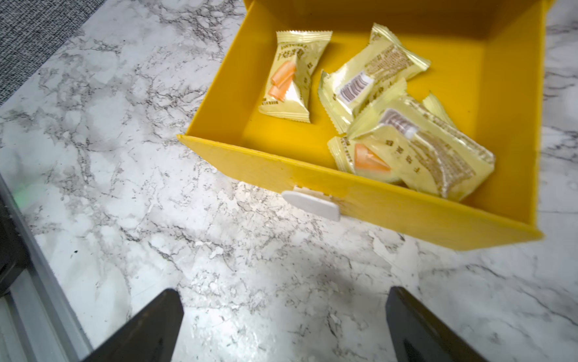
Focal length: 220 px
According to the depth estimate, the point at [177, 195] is 214 millimetres from the camera.
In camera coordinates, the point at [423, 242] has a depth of 150 millimetres.
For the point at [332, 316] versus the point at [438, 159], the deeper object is the point at [332, 316].
